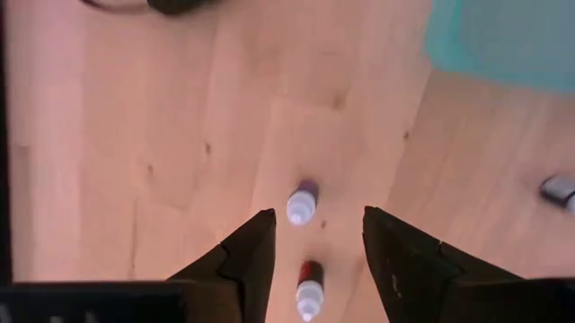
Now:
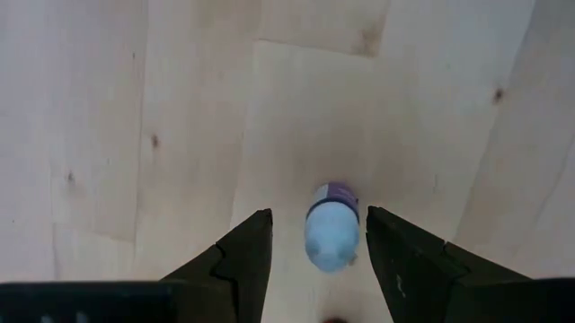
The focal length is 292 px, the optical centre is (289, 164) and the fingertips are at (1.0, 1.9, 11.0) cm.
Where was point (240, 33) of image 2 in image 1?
[265, 90]
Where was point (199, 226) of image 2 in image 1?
[231, 204]
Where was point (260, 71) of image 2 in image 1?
[275, 113]
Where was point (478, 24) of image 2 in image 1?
[396, 97]
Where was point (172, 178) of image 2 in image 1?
[217, 174]
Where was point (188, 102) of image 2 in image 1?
[229, 128]
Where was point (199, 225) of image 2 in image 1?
[231, 203]
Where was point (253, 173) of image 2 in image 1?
[266, 173]
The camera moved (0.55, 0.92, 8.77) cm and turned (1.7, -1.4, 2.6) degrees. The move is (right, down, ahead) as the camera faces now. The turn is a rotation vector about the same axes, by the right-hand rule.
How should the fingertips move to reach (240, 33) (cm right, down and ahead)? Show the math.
Match in image 1: (265, 90)
Lens distortion: small
Corrected for the turn = (265, 90) rotated by (-1.7, 1.4, -2.6) degrees = (269, 100)
Disparity in y = 100 − 33 = 67 px
Pixels from centre = 100 − 164 = -64 px
Depth = (focal length × move down − pixels from centre × move ahead) / disparity = (292 × 0.92 − (-64) × 8.77) / 67 = (268.64 − (-561.28)) / 67 = 829.92 / 67 = 12.4 cm
Right of the camera = (x − centre x) × depth / focal length = (240 − 289) × 12.4 / 292 = -2.1 cm
Down from the camera = (y − centre y) × depth / focal length = (33 − 164) × 12.4 / 292 = -5.6 cm
Offset = (right, down, depth) − fingertips = (-2.1, -5.6, 12.4) − (1.0, 1.9, 11.0) = (-3.1, -7.5, 1.4) cm
Is that point where the fingertips would close? no
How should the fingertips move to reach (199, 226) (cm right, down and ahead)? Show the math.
Match in image 1: (231, 204)
Lens distortion: small
Corrected for the turn = (231, 204) rotated by (-1.7, 1.4, -2.6) degrees = (240, 215)
Disparity in x = 240 − 199 = 41 px
Pixels from centre = 240 − 289 = -49 px
Depth = (focal length × move right − pixels from centre × move ahead) / disparity = (292 × 0.55 − (-49) × 8.77) / 41 = (160.6 − (-429.73)) / 41 = 590.33 / 41 = 14.4 cm
Right of the camera = (x − centre x) × depth / focal length = (199 − 289) × 14.4 / 292 = -4.4 cm
Down from the camera = (y − centre y) × depth / focal length = (226 − 164) × 14.4 / 292 = 3.1 cm
Offset = (right, down, depth) − fingertips = (-4.4, 3.1, 14.4) − (1.0, 1.9, 11.0) = (-5.4, 1.2, 3.4) cm
Is that point where the fingertips would close? no
